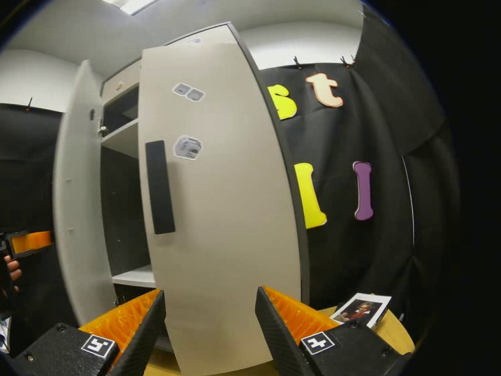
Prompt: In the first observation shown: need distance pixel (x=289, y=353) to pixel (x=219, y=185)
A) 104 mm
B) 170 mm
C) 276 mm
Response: C

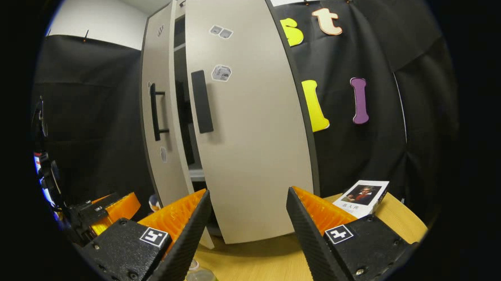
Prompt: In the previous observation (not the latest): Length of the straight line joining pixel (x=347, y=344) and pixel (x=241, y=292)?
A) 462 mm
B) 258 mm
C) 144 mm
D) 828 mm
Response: B

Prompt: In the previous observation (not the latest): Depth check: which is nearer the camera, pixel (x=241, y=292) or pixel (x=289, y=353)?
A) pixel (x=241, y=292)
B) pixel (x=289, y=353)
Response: B

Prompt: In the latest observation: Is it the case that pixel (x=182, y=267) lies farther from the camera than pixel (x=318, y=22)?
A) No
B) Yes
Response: A

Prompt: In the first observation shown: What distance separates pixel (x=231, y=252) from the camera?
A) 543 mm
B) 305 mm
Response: B

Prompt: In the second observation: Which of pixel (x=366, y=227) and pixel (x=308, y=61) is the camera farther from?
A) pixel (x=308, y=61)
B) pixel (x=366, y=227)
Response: A

